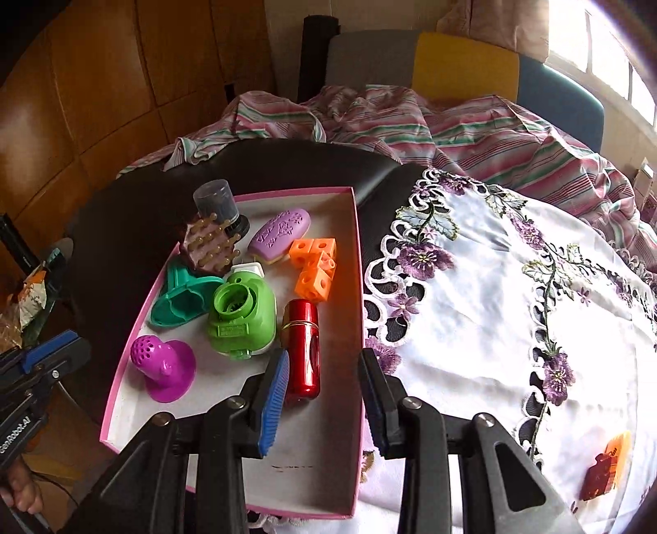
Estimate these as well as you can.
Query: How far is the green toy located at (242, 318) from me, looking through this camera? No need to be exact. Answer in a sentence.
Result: The photo places the green toy located at (242, 318) at a depth of 6 inches.
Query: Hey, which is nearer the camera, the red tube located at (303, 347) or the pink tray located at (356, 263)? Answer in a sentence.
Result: Looking at the red tube located at (303, 347) and the pink tray located at (356, 263), the camera sits closer to the red tube.
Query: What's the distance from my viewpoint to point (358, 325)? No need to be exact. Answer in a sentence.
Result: Point (358, 325) is at a depth of 7 inches.
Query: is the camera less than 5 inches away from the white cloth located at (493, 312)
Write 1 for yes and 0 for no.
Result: 0
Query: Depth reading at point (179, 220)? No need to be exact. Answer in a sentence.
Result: Measured from the camera, point (179, 220) is 13 inches away.
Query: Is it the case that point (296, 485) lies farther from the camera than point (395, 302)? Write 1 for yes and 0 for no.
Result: 0
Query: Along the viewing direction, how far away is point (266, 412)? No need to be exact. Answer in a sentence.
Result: The camera depth at point (266, 412) is 3 inches.
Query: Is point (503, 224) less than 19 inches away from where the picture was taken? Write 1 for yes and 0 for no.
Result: 1
